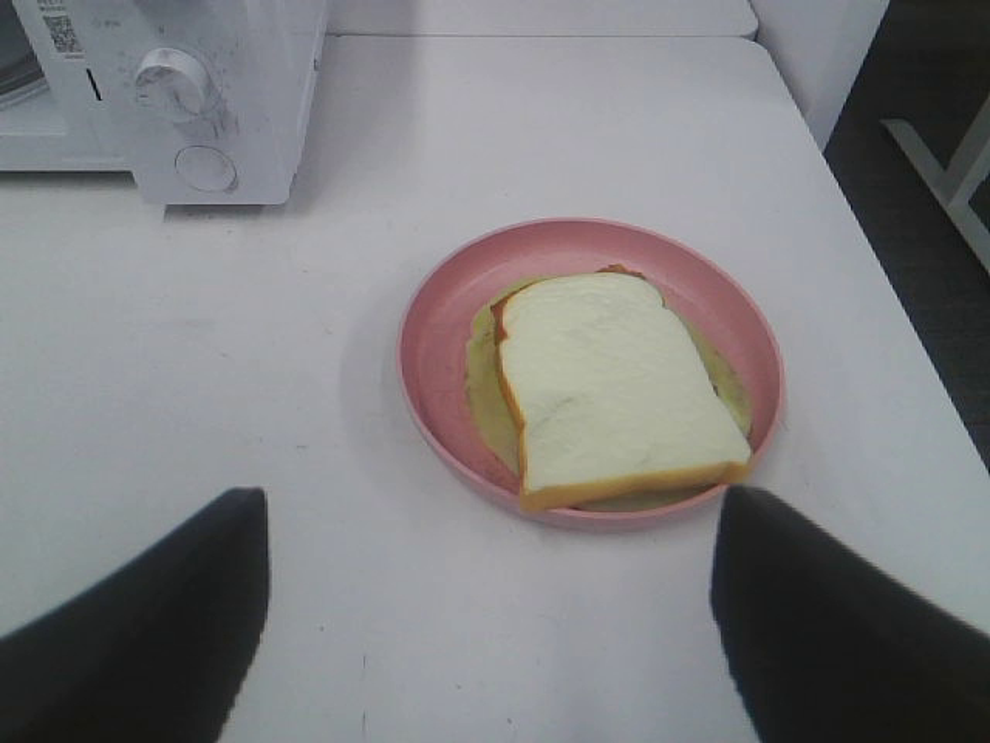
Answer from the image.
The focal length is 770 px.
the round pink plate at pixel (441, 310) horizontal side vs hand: left
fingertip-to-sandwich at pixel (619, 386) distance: 0.266 m
